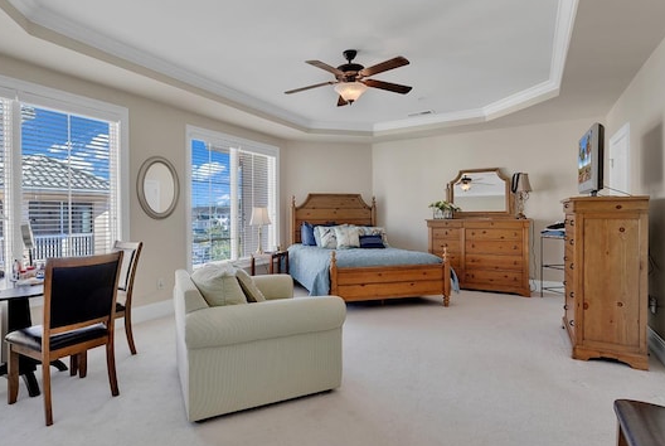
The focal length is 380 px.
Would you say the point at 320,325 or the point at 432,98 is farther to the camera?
the point at 432,98

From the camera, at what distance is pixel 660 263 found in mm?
3356

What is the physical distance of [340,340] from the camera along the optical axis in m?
2.54

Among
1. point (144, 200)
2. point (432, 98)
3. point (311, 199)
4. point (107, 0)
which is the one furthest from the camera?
point (311, 199)

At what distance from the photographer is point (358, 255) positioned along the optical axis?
4.90 metres

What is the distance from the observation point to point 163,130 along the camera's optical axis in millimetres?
4502

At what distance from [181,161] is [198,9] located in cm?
227

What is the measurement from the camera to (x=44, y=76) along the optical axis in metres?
3.35

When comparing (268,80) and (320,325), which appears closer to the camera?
(320,325)

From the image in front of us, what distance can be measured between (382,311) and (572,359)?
77.9 inches

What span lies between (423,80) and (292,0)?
223 cm

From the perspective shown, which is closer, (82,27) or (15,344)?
(15,344)

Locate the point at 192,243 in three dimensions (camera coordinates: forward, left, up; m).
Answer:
(4.94, 1.86, -0.27)

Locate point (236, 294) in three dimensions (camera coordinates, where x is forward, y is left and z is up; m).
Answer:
(2.36, 0.61, -0.44)

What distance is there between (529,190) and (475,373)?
3.88 meters

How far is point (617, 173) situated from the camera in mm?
4659

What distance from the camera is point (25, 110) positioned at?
3.25 meters

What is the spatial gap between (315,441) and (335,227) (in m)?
4.33

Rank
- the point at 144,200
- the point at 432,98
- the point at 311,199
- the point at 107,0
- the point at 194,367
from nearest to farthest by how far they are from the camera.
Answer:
the point at 194,367, the point at 107,0, the point at 144,200, the point at 432,98, the point at 311,199

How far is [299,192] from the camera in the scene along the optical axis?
22.4ft

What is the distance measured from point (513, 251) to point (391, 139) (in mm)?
2759

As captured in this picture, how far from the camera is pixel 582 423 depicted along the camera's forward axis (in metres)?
2.28

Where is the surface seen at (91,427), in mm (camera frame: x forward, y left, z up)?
(2069, 1349, -1143)
